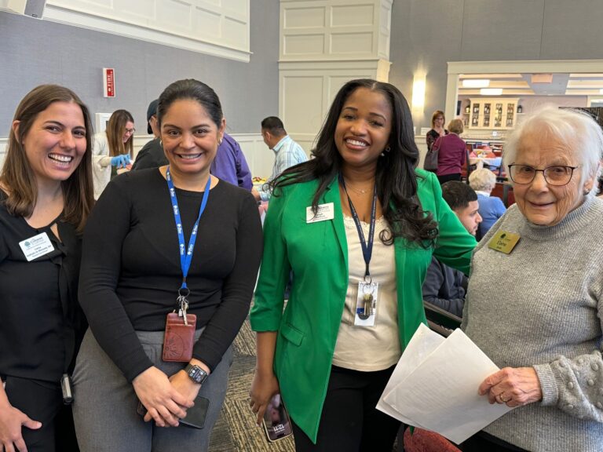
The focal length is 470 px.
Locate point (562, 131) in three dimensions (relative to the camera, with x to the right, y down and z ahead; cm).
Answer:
(60, -22, 109)

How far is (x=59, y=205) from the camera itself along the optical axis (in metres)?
1.40

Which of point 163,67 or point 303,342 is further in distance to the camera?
point 163,67

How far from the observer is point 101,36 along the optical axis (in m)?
5.97

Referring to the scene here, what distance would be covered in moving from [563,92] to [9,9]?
655 inches

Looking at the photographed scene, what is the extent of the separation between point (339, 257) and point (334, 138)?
0.37m

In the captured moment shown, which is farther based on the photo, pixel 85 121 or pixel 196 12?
pixel 196 12

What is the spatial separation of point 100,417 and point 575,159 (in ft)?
4.29

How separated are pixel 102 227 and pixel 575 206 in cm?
117

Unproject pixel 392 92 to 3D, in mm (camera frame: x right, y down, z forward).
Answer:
(266, -389, 1379)

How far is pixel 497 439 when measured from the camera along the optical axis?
120 centimetres

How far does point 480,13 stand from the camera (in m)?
9.02

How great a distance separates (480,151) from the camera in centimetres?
927

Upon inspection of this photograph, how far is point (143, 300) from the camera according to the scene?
1245mm

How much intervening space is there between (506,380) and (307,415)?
552 millimetres

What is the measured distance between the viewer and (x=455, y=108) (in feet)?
31.5

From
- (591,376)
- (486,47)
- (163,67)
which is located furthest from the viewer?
(486,47)

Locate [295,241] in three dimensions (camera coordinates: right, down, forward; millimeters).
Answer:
(-16, 43, 1323)

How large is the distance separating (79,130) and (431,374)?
1.18 m

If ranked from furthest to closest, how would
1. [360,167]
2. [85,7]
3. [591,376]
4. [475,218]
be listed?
[85,7], [475,218], [360,167], [591,376]

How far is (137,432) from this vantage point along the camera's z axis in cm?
121

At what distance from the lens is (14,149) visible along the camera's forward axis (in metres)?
1.34
